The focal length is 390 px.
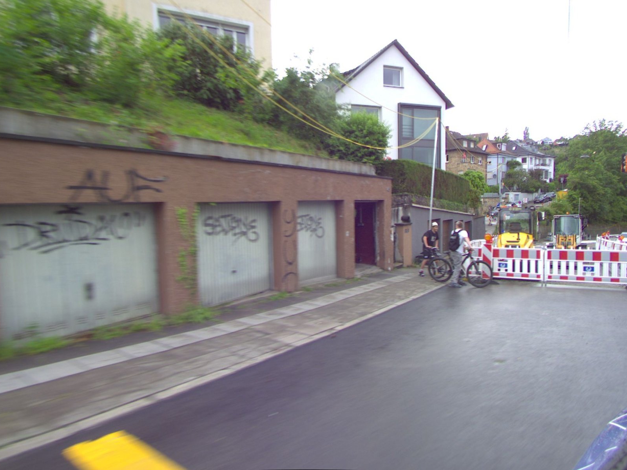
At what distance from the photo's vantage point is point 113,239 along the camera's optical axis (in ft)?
19.2

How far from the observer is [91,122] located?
5.64 meters

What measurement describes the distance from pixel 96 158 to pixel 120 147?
0.35 m

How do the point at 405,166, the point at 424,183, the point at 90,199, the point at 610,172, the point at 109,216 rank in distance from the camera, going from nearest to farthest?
the point at 90,199
the point at 109,216
the point at 405,166
the point at 424,183
the point at 610,172

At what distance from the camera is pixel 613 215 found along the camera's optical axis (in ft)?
212

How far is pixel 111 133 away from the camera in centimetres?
586

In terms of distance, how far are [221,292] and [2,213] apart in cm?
381

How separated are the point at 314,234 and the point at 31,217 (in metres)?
6.46

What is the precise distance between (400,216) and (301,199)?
770 centimetres

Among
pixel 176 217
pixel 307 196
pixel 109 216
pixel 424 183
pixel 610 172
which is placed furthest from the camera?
pixel 610 172

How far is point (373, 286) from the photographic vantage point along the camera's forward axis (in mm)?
10143

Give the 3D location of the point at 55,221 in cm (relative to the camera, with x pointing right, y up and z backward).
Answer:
(-346, 18, -517)

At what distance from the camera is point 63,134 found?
5363 millimetres

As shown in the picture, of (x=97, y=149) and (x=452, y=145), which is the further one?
(x=452, y=145)

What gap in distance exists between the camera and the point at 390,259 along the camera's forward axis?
45.8 ft

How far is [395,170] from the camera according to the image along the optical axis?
16774 millimetres

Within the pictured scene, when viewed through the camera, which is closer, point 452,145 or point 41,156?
point 41,156

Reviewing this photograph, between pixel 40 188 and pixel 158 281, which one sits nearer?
pixel 40 188

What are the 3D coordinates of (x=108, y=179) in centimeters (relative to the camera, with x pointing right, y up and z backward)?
(-288, 74, -542)

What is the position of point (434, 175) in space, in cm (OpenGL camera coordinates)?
(506, 238, -1623)

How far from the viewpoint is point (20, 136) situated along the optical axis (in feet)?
14.9

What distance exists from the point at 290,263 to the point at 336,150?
33.7ft

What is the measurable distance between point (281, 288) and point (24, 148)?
5.42 meters
